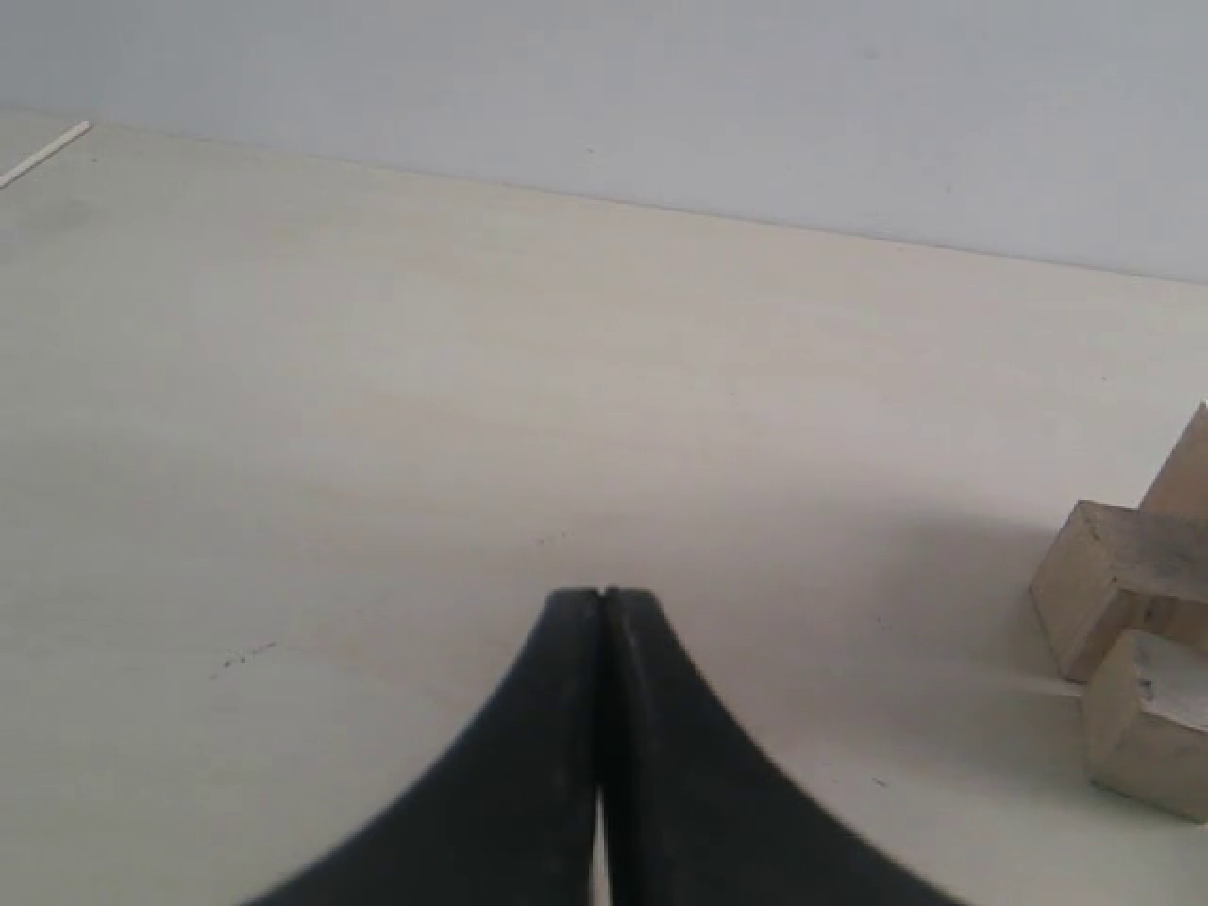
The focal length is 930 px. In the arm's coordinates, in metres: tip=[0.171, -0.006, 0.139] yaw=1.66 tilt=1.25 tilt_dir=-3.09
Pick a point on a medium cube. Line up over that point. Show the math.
Medium cube: pixel (1124, 576)
Going straight down, the gripper lands: below the image
Offset right in the image ≈ 0.201 m
Offset up in the image ≈ 0.148 m
Image right, in the arm's axes = (cos(yaw), sin(yaw)) = (cos(1.66), sin(1.66)) = (-0.089, 0.996)
Image up, in the arm's axes = (-sin(yaw), cos(yaw)) = (-0.996, -0.089)
Move = offset right × image right + offset up × image up = 0.201 × (-0.089, 0.996) + 0.148 × (-0.996, -0.089) = (-0.165, 0.187) m
Target = tip + move = (0.171, -0.006) + (-0.165, 0.187) = (0.006, 0.181) m
Length of the move = √((-0.165)² + 0.187²) = 0.249 m
Already lined up (within 0.02 m)? 0.249 ≥ 0.02, so no
